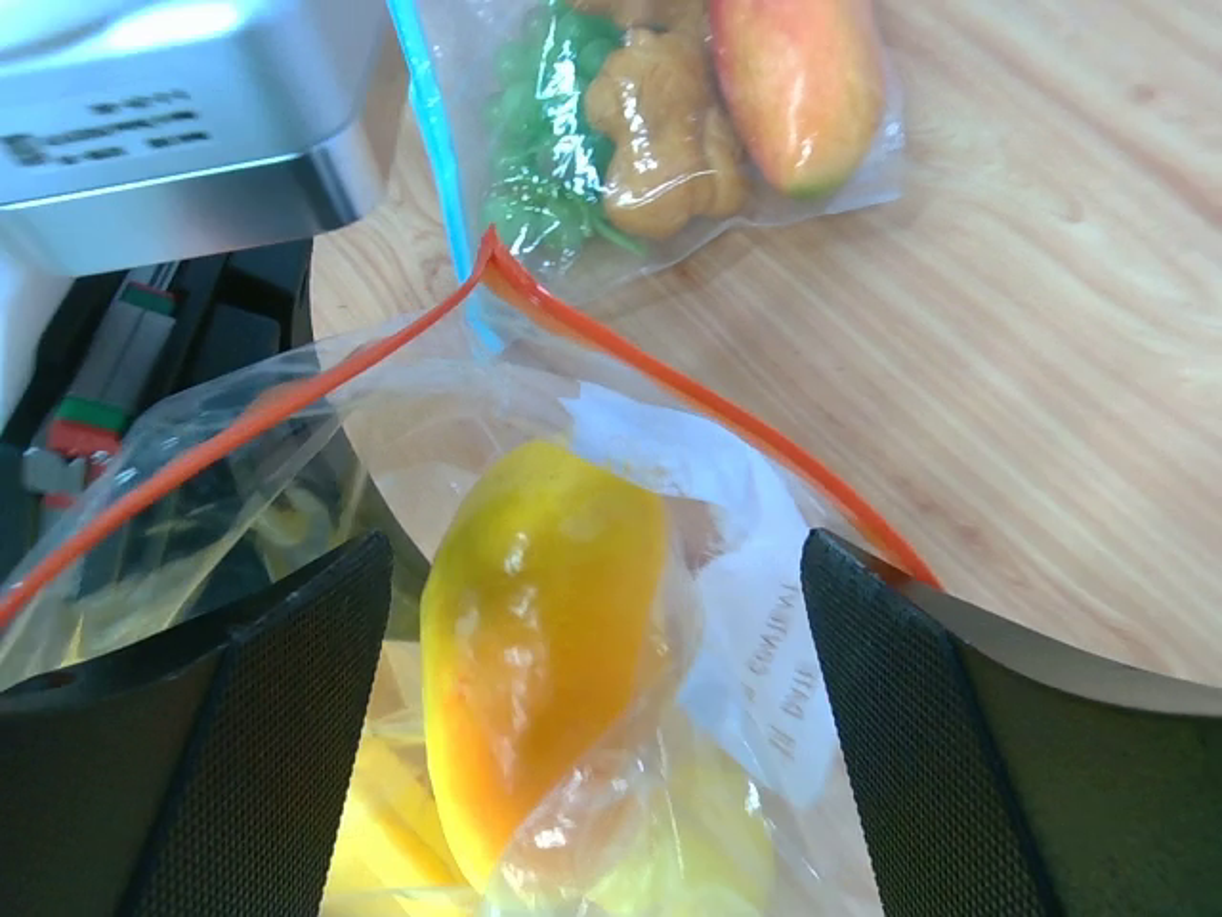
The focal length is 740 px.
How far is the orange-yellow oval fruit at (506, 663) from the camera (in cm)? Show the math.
Real span ~ 5.1 cm
Edges: (421, 635), (629, 704)
Span in the image = sqrt((629 - 421)**2 + (704 - 635)**2) = 219 px
Depth = focal length * real span / span in the image = 740 * 5.1 / 219 = 17.2 cm
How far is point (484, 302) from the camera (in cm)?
28.7
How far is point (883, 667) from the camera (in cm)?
11.0
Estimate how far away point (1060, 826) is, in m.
0.068
